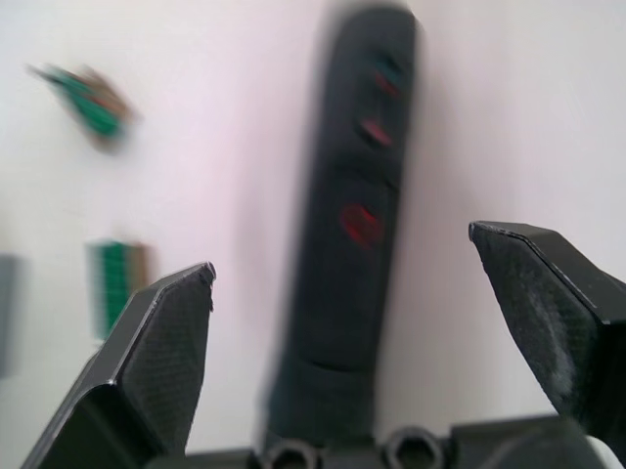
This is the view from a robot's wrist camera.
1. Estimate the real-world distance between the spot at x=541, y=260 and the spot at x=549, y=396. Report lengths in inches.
1.0 in.
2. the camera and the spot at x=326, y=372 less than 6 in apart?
Yes.
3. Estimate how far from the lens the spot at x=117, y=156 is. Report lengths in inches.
6.7 in.
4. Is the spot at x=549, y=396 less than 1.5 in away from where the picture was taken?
No.
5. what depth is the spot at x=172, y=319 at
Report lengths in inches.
3.0 in.
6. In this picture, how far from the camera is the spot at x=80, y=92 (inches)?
6.9 in.
